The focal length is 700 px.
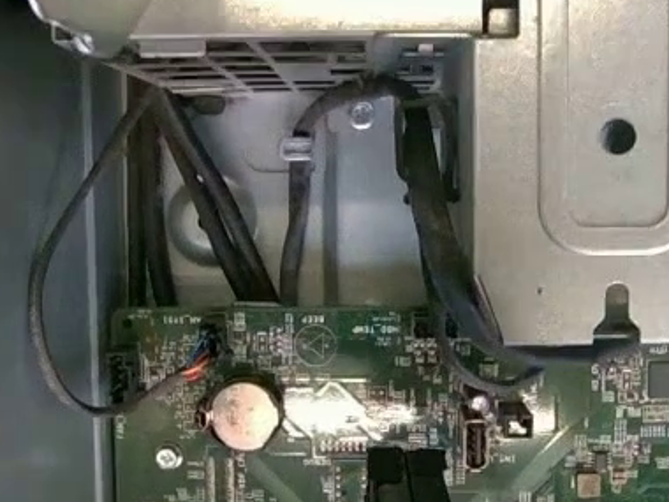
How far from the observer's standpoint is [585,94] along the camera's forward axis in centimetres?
11.4

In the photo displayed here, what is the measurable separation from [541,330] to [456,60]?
5.0 cm

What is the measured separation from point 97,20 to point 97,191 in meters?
0.135

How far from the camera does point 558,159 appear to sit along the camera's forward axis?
0.379 feet

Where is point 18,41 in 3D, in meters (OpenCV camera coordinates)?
(-0.072, -0.048, 0.158)

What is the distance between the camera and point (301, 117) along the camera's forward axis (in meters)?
0.209

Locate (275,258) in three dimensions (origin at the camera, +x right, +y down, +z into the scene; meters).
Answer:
(-0.018, 0.002, 0.219)

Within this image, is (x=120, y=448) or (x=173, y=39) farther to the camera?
(x=120, y=448)

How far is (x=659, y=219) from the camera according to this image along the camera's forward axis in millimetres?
116

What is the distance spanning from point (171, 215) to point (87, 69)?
51mm

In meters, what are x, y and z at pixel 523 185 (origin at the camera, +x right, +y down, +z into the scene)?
(0.032, -0.011, 0.117)

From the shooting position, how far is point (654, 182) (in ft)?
0.378

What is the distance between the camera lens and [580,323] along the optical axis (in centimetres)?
11.9

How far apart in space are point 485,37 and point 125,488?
169 millimetres

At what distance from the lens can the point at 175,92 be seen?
0.199 meters

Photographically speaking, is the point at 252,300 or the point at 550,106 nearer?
the point at 550,106

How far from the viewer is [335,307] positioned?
0.672 ft

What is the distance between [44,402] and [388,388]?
0.301 ft

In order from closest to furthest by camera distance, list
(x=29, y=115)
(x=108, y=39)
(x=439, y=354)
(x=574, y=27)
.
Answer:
(x=108, y=39), (x=574, y=27), (x=29, y=115), (x=439, y=354)

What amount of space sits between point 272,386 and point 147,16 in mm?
120

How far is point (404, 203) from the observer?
0.213 meters

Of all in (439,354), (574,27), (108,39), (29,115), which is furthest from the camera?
(439,354)

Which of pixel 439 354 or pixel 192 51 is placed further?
pixel 439 354
